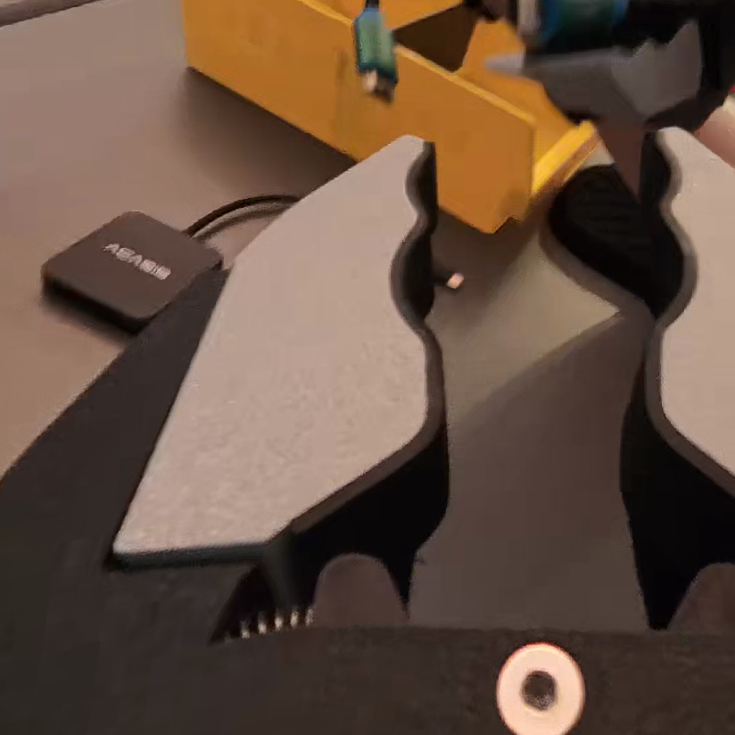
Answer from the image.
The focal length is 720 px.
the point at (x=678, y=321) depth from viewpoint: 8.0 cm
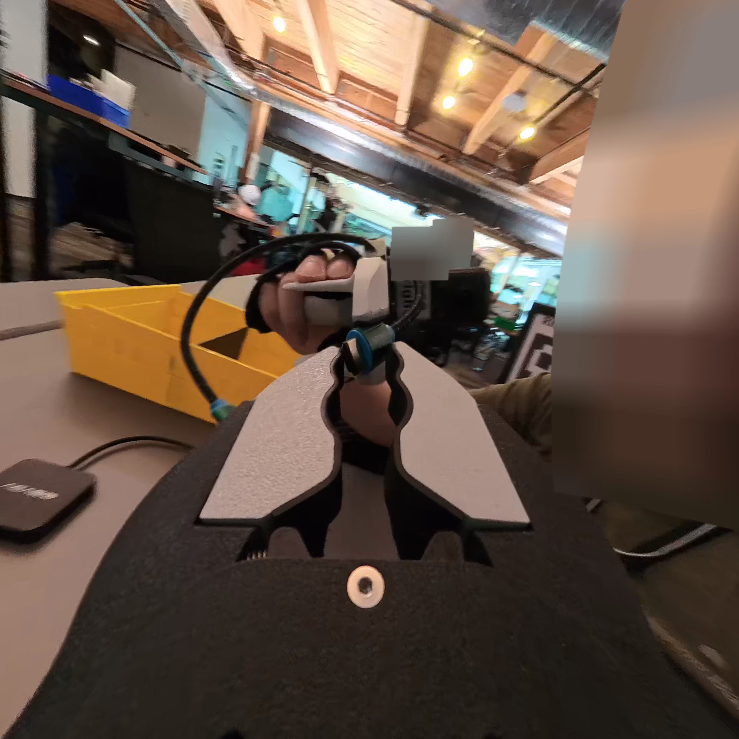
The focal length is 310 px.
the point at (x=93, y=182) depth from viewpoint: 223.2 cm
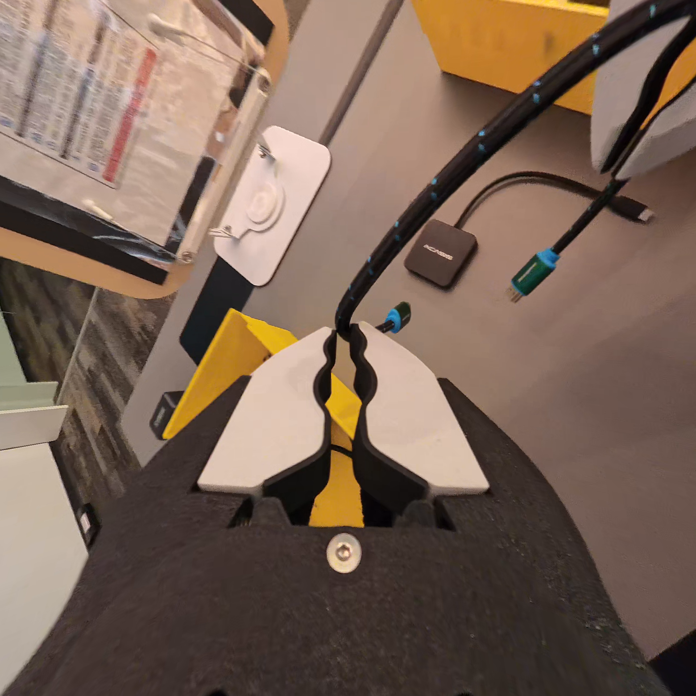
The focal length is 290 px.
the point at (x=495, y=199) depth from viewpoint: 30.7 cm
